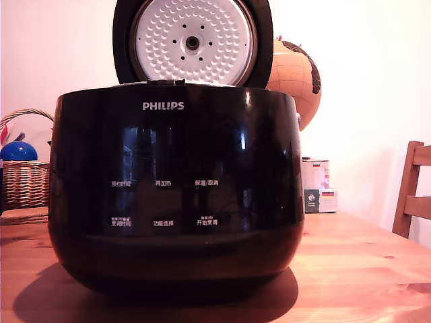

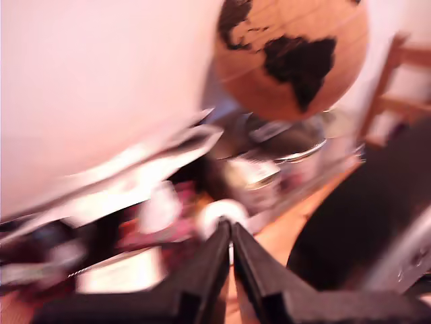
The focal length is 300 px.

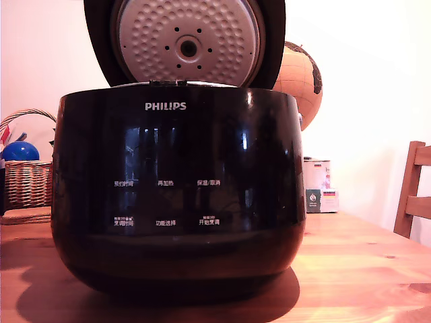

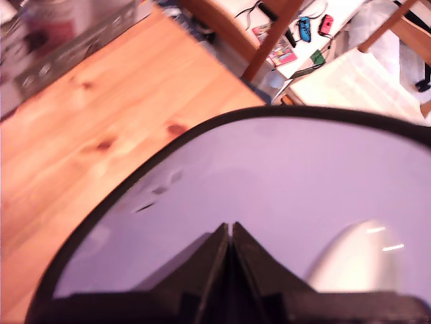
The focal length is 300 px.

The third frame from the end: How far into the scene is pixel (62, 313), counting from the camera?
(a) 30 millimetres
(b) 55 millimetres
b
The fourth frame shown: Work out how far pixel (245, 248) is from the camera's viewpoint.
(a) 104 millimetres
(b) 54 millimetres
a
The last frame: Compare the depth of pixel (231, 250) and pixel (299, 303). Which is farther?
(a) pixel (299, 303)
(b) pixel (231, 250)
b
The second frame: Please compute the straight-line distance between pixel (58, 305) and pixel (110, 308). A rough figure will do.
10 millimetres
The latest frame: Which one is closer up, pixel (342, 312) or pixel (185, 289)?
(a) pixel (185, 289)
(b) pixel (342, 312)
b
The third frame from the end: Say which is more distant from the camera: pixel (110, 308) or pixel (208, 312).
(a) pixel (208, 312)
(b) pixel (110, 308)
a
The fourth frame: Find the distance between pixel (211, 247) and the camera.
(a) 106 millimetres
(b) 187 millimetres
a
